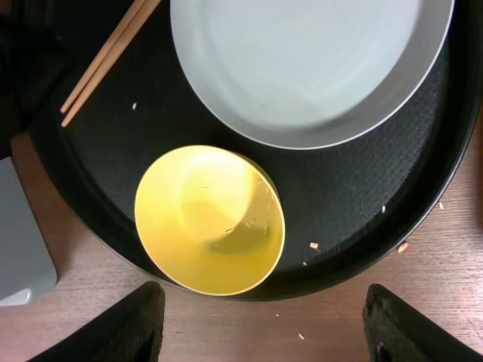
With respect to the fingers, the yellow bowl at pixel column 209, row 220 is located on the left.
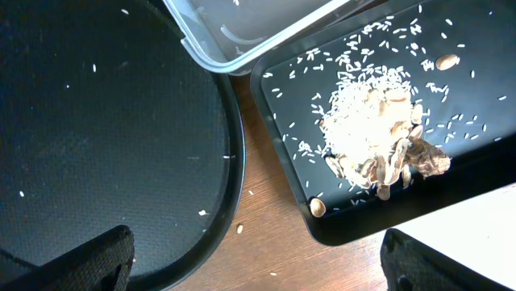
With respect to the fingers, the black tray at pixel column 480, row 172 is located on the right.
